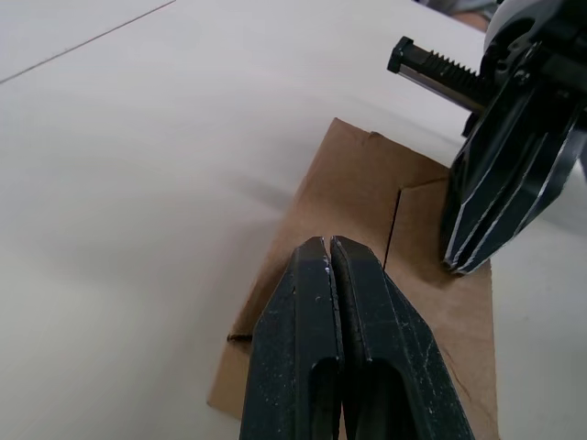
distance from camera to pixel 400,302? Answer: 0.067m
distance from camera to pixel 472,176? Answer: 0.107m
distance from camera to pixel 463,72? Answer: 0.144m
